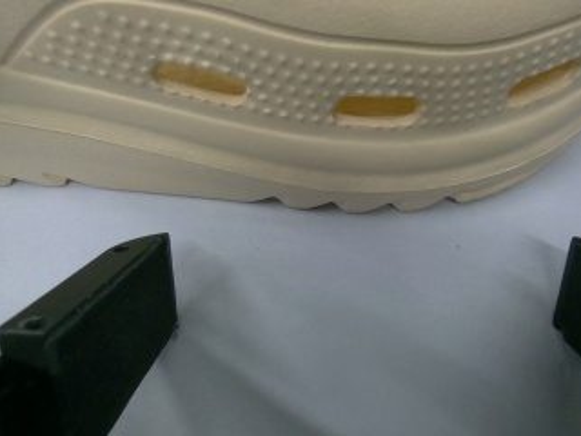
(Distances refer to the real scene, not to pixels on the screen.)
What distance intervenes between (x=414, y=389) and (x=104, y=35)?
0.106m

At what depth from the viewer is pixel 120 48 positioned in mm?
84

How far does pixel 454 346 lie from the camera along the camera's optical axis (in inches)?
3.90

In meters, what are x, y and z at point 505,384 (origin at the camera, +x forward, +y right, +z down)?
(0.094, 0.054, 0.042)

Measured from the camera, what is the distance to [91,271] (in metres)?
0.071

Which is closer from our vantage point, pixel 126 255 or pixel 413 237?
pixel 126 255

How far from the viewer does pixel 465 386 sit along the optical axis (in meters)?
0.095

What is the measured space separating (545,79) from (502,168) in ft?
0.081

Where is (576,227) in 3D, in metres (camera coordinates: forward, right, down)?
(0.111, 0.086, 0.003)

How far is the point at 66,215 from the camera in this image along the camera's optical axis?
128 millimetres

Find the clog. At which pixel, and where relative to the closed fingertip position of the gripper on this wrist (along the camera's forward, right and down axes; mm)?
[304, 100], offset (-24, -15, -32)

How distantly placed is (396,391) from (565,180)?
8.5 centimetres

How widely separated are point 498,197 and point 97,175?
0.123m

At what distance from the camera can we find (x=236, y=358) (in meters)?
0.104

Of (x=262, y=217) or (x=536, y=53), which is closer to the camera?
(x=536, y=53)

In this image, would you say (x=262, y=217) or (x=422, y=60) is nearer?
(x=422, y=60)

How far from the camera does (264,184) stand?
0.369 ft

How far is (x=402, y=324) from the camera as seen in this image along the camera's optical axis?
0.103 meters
